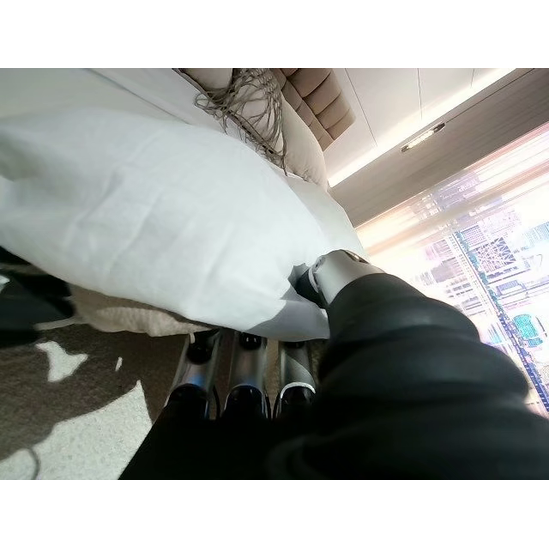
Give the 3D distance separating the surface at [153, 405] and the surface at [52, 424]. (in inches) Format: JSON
{"value_in": 3.2}
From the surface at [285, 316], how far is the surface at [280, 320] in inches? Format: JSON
{"value_in": 0.1}
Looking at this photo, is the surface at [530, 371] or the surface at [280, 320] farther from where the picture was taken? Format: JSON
{"value": "surface at [530, 371]"}
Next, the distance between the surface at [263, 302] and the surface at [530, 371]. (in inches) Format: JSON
{"value_in": 88.2}
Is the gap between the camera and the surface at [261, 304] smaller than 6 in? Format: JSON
{"value": true}
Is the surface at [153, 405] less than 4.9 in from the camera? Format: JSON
{"value": false}
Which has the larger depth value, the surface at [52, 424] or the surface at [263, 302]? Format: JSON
{"value": "surface at [52, 424]"}
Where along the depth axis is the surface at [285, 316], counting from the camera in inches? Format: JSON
{"value_in": 4.2}
